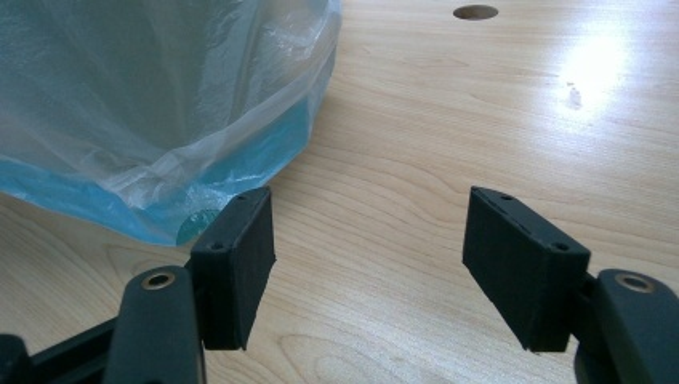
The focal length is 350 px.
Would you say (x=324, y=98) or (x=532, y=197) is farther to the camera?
(x=324, y=98)

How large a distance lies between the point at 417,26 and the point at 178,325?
410 mm

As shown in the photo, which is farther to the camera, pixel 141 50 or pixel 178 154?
pixel 178 154

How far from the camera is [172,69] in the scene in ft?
0.480

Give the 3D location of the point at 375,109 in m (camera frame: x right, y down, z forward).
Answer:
(0.029, -0.065, 0.278)

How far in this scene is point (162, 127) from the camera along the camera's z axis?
0.153 metres

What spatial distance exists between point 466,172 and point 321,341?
0.437ft

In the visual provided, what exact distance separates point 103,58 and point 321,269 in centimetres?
13.0

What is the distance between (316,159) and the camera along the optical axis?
9.55 inches

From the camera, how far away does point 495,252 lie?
8.5 cm

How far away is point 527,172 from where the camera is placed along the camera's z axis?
0.687 feet

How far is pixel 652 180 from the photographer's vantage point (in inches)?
7.57

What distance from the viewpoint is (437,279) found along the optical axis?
167 mm

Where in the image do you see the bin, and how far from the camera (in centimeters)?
(265,148), 17.8 centimeters

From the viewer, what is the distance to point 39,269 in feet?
0.661

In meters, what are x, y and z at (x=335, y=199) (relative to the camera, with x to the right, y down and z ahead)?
(-0.002, 0.005, 0.213)

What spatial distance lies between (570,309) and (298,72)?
0.153m

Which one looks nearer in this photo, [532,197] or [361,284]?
[361,284]
